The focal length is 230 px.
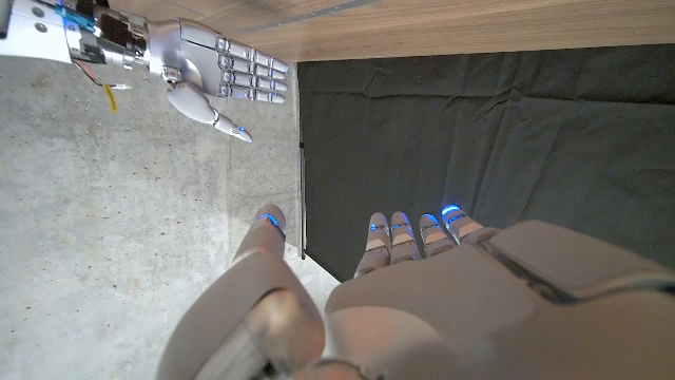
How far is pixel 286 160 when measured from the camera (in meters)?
1.083

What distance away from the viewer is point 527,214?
558mm

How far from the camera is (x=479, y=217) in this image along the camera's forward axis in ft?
2.077

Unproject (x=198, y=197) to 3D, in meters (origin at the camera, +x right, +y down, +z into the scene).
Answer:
(-0.502, -0.013, 0.840)

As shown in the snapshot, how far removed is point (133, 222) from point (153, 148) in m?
0.217

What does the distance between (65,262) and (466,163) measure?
1.099 m

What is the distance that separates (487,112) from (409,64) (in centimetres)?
24.6

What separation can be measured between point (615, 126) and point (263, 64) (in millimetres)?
659

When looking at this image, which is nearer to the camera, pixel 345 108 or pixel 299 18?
pixel 299 18

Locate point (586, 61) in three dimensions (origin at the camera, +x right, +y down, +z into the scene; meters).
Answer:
(0.470, -0.243, 0.442)

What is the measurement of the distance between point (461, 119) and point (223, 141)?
2.557 feet

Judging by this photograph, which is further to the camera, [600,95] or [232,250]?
[232,250]

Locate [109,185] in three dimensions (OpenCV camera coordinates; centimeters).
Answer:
(-63.9, -4.3, 65.1)

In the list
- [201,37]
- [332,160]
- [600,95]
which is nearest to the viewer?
[201,37]

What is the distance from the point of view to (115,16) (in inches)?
11.74

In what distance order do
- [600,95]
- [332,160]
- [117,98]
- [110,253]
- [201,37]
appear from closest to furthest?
[201,37] → [600,95] → [117,98] → [110,253] → [332,160]

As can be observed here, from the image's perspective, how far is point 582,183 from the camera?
484 millimetres

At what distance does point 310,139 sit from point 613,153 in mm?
894

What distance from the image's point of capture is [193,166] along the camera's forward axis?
2.627 ft

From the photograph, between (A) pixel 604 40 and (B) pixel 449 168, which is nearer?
(A) pixel 604 40

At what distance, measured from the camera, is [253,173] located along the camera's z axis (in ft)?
3.203

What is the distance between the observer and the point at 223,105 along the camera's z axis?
81.9cm

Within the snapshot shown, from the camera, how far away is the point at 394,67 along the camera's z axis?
697 millimetres
